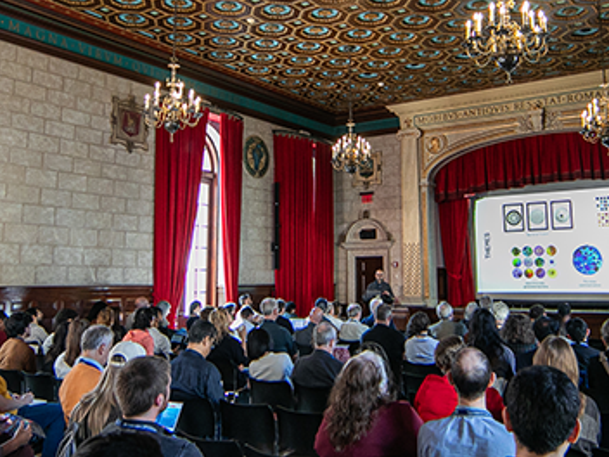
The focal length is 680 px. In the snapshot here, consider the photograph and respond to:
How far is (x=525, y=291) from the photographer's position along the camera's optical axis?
1369 cm

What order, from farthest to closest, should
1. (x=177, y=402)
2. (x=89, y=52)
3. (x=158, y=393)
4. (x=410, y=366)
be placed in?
(x=89, y=52) > (x=410, y=366) > (x=177, y=402) > (x=158, y=393)

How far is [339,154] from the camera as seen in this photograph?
1124 centimetres

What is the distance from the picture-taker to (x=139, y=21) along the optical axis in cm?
1011

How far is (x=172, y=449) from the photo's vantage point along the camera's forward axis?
8.26 feet

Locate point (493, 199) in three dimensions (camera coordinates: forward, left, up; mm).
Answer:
(14271, -3968, 645)

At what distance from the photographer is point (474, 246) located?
47.4 ft

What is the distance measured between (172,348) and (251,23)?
18.0 feet

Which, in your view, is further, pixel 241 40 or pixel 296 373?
pixel 241 40

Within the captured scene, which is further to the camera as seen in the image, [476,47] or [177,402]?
[476,47]

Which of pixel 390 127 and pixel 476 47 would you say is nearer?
pixel 476 47

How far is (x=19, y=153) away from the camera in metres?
9.37

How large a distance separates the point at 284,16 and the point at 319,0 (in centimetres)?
77

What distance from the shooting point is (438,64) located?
1222cm

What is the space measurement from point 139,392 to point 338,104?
42.5 feet

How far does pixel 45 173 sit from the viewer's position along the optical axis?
9712 millimetres

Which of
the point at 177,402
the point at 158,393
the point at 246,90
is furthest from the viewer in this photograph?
the point at 246,90

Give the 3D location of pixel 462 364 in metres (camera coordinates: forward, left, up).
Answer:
(2.87, -0.65, -0.55)

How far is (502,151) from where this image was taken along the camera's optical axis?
14.0 m

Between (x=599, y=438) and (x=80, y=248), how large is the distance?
26.1ft

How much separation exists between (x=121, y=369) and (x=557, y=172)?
12149 mm

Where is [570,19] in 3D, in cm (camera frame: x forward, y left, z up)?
(1004, -401, 317)

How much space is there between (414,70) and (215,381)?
30.7 feet
